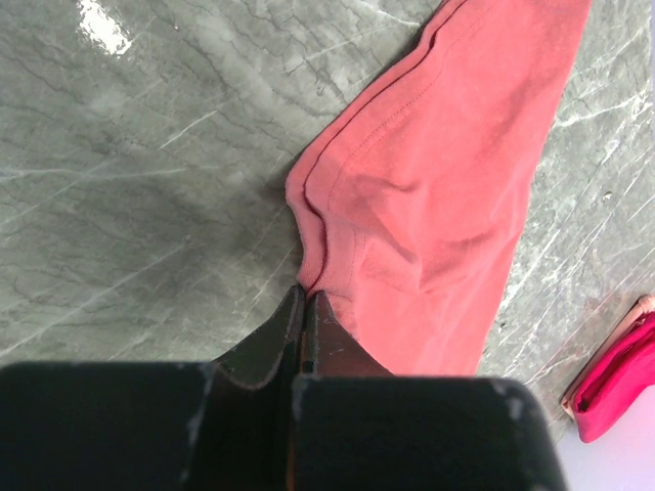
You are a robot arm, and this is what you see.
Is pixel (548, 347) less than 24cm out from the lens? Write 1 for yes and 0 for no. 0
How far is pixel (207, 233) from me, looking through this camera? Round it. I'd say 21cm.
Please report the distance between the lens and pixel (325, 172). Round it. Depth: 22cm.
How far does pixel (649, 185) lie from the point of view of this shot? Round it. The camera is 52cm from pixel (649, 185).
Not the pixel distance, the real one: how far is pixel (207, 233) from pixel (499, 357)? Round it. My estimate is 42cm.
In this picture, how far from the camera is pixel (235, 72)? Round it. Estimated at 18cm.
